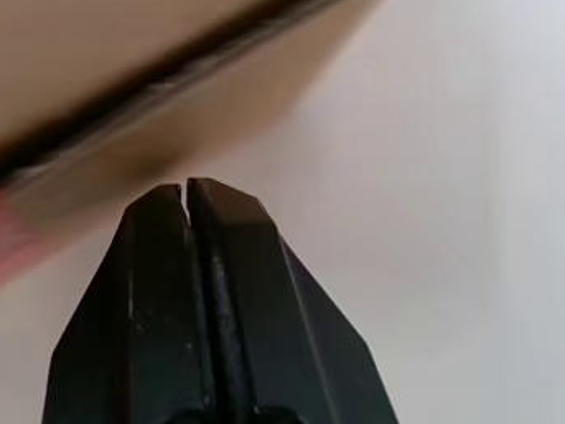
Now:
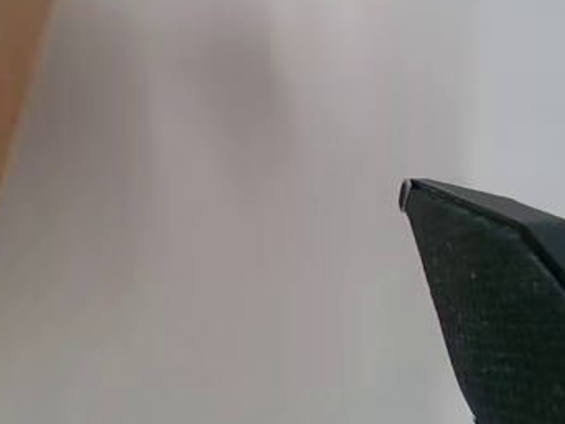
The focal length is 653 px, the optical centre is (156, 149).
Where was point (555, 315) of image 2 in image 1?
on the gripper
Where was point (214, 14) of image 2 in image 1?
out of view
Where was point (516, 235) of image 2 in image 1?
on the gripper
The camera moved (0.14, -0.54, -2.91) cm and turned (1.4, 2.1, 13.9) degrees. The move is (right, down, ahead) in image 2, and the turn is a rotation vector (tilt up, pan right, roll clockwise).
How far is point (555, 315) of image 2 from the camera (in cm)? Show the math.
In image 1: it moves with the camera, so can't triangulate
Estimated depth ≈ 6.6 cm
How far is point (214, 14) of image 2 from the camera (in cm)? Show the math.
In image 1: out of view, so can't triangulate
Estimated depth ≈ 16.3 cm
